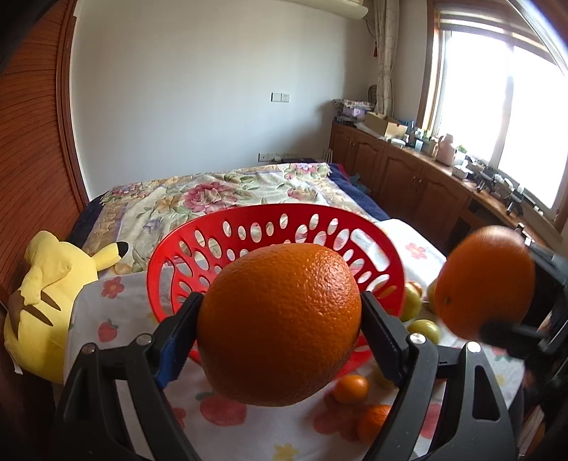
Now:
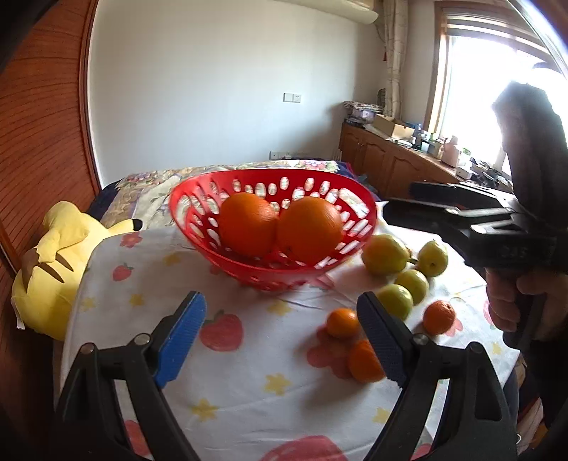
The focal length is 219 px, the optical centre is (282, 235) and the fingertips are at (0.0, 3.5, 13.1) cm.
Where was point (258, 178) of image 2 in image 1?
[252, 216]
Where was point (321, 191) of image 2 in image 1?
[328, 230]
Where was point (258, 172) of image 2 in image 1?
[253, 209]
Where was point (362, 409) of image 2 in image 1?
out of view
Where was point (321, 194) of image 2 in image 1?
[328, 234]
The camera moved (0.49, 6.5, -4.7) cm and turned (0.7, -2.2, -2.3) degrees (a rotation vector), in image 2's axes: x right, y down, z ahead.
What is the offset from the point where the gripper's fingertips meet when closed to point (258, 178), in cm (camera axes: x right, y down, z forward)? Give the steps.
In image 1: (252, 216)
Lens distortion: small
With the camera's turn undone = (252, 216) rotated by (-0.7, 2.2, 2.3) degrees = (261, 218)
Disparity in y = 218 - 178 = 40 px
Pixels from centre = 218 - 235 = -17 px
Depth = (focal length * move down - pixels from centre * move ahead) / disparity = (219 * 6.5 - (-17) * (-4.7)) / 40 = (1423.5 - 79.9) / 40 = 1343.6 / 40 = 33.6 cm
Right of the camera ≈ -3.7 cm
Down from the camera ≈ -9.0 cm
Offset = (right, down, depth) - fingertips = (-3.7, -9.0, 33.6) - (0.0, 3.5, 13.1) = (-3.7, -12.5, 20.5) cm
Between the fingers? no
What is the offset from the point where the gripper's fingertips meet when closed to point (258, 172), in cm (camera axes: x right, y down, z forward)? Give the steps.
In image 1: (253, 209)
Lens distortion: small
With the camera's turn undone = (253, 209) rotated by (-0.7, 2.2, 2.3) degrees = (263, 211)
Disparity in y = 211 - 172 = 39 px
Pixels from centre = 211 - 235 = -24 px
Depth = (focal length * move down - pixels from centre * move ahead) / disparity = (219 * 6.5 - (-24) * (-4.7)) / 39 = (1423.5 - 112.8) / 39 = 1310.7 / 39 = 33.6 cm
Right of the camera ≈ -3.7 cm
Down from the camera ≈ -9.9 cm
Offset = (right, down, depth) - fingertips = (-3.7, -9.9, 33.6) - (0.0, 3.5, 13.1) = (-3.7, -13.4, 20.5) cm
Between the fingers? no
